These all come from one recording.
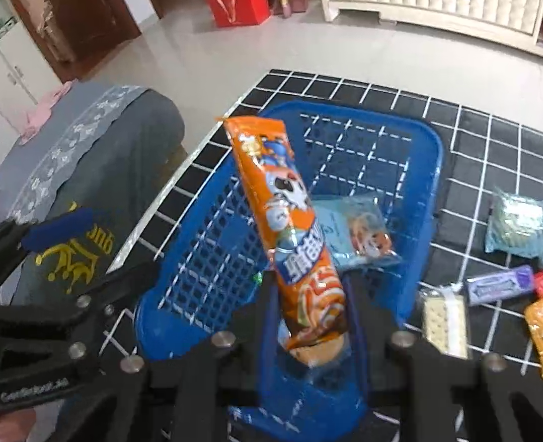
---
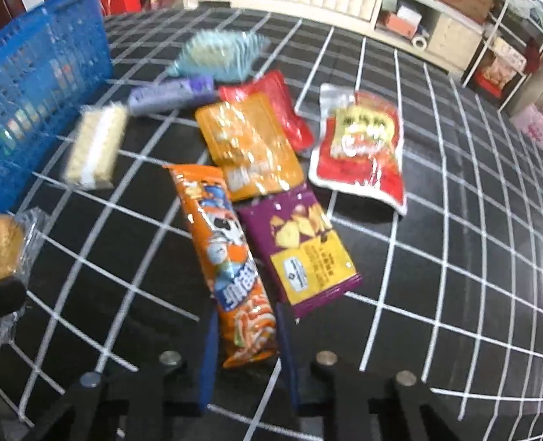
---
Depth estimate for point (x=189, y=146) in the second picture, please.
20.2 centimetres
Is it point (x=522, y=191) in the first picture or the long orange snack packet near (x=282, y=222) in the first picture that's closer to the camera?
The long orange snack packet near (x=282, y=222) in the first picture
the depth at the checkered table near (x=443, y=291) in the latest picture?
16.5 centimetres
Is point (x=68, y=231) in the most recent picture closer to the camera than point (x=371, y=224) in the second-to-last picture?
Yes
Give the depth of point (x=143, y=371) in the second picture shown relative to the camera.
6.4 centimetres
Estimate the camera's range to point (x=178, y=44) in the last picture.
28.4 centimetres
